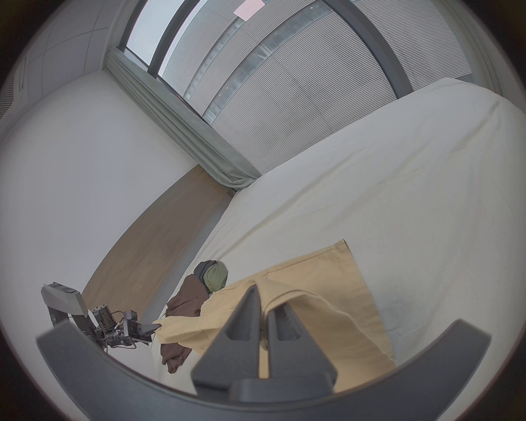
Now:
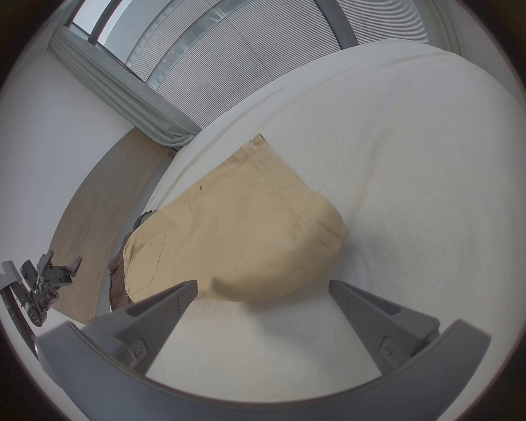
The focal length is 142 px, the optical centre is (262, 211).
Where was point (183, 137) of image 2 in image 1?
[242, 180]
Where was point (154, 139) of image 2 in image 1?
[215, 178]
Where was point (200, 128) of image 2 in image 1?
[259, 173]
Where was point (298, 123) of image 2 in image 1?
[380, 237]
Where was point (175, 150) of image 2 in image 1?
[234, 190]
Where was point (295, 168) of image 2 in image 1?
[377, 300]
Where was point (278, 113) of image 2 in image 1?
[357, 207]
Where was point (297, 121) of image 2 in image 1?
[379, 234]
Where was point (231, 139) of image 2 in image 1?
[306, 218]
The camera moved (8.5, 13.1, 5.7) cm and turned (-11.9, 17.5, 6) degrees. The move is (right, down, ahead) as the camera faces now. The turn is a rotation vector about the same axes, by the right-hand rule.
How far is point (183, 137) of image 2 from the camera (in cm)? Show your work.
Match in image 1: (242, 180)
Lens distortion: too large to triangulate
Estimated depth ≈ 101.0 cm
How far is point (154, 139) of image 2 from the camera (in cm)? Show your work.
Match in image 1: (215, 178)
Lens distortion: too large to triangulate
Estimated depth ≈ 91.9 cm
